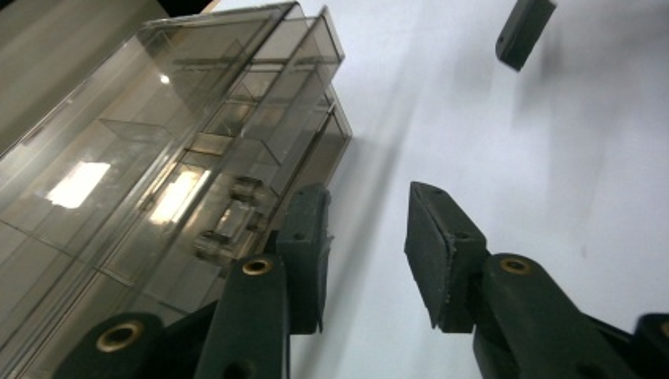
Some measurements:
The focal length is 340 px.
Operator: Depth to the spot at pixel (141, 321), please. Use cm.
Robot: 6.0 centimeters
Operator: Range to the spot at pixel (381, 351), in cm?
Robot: 16.9 centimeters
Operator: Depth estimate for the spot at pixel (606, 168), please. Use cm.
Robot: 18.6 centimeters
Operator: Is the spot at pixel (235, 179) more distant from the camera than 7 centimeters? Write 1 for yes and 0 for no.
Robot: 1
